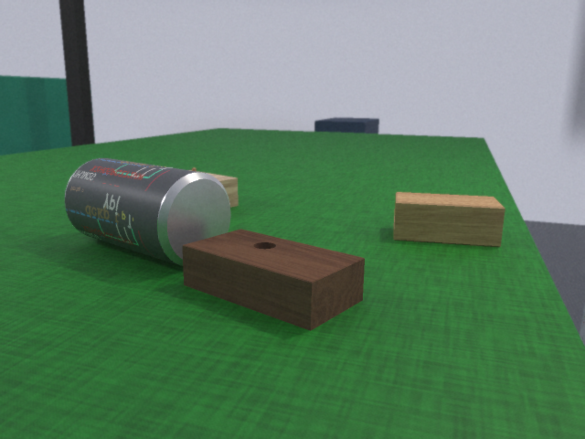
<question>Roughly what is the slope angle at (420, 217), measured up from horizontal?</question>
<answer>90°</answer>
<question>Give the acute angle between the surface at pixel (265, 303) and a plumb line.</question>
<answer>0°</answer>
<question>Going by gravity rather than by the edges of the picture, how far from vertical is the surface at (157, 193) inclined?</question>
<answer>40°</answer>
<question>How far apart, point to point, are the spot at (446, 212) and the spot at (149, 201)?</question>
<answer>9.2 inches</answer>
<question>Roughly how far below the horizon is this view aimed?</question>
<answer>14°</answer>
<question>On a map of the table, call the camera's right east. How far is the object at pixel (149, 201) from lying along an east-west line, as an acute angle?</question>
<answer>38°</answer>
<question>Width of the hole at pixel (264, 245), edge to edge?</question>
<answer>0.6 inches</answer>
